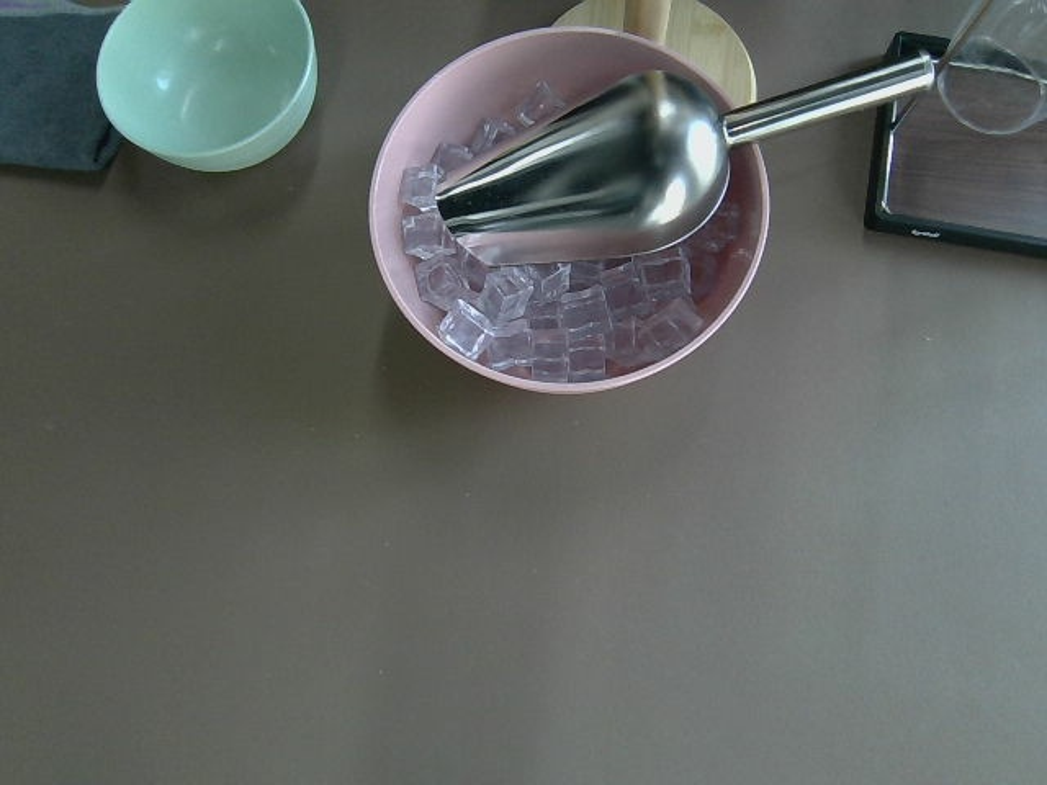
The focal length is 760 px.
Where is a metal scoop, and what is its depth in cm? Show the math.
Pixel: (627, 172)
Endpoints: (650, 72), (721, 201)
Apparent span = √((721 − 650)² + (201 − 72)²) = 147 px
True span ≈ 7.2 cm
Distance = focal length × true span / apparent span = 760 × 7.2 / 147 = 37.2 cm
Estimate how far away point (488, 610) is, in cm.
42.2
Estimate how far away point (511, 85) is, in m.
0.424
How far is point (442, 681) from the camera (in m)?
0.415
